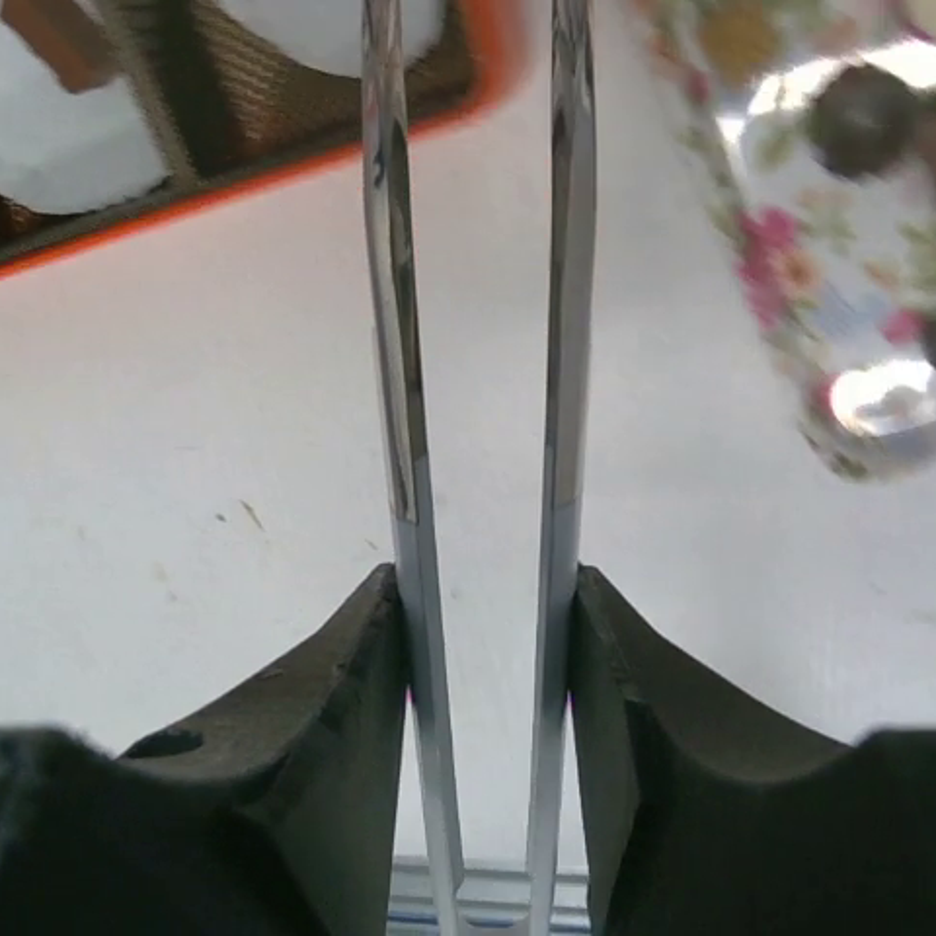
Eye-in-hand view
If the camera stays put, does the floral tray at pixel (x=851, y=272) need to go right or left to end up horizontally centred?
[a] left
[b] right
Answer:
[a]
From the camera's view, is my hand to the right of the brown cube at pixel (x=75, y=38)?
[a] Yes
[b] No
Answer:
[a]
Toward the brown cube at pixel (x=75, y=38), does the floral tray at pixel (x=851, y=272) need to move up or down in the image?
[a] up
[b] down
Answer:
[a]
